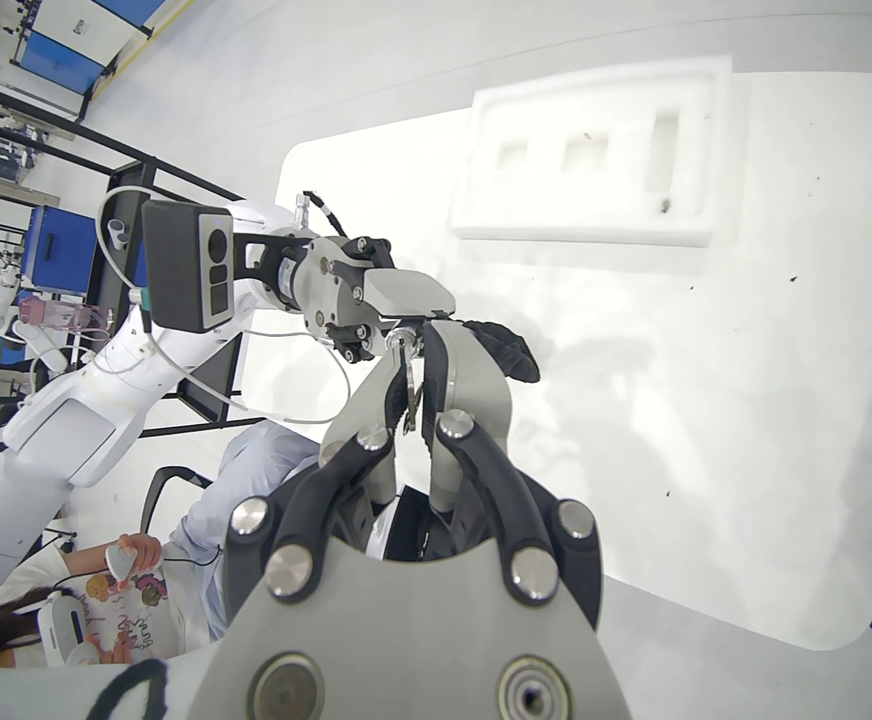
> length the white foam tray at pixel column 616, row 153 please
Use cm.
About 30.5 cm.
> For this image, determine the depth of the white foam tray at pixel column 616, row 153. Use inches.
I'd estimate 14.5 in.
